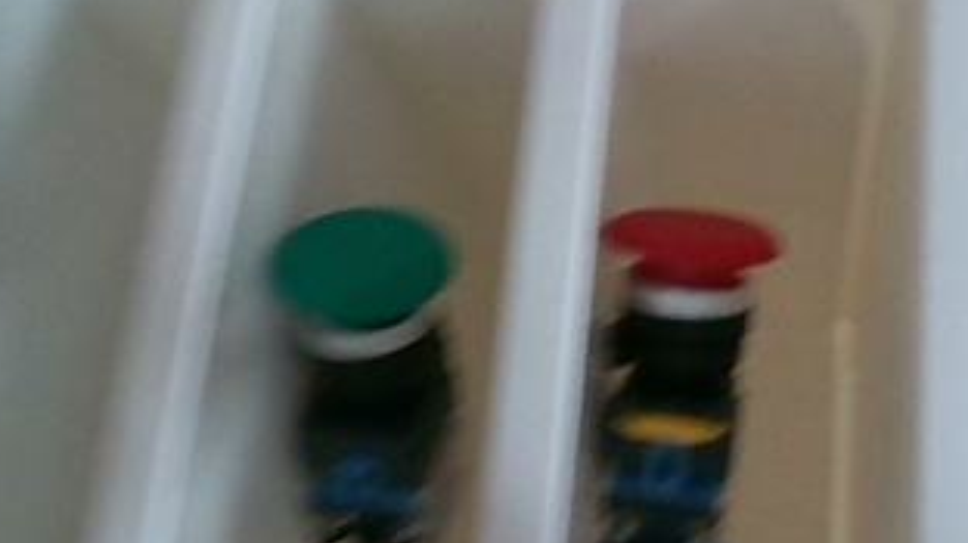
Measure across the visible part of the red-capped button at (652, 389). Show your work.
True size ≈ 3.0 cm
Opposite edges: (602, 386), (738, 395)
Size in the image = sqrt((738 - 602)^2 + (395 - 386)^2) = 136 px
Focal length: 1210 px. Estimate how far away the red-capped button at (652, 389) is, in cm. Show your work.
Distance = focal length * true size / size in the image = 1210 * 3.0 / 136 = 26.7 cm
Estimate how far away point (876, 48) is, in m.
0.258
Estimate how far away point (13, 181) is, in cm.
26.1
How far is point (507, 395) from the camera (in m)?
0.195
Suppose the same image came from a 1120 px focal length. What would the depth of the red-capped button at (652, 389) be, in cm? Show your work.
Distance = focal length * true size / size in the image = 1120 * 3.0 / 136 = 24.7 cm
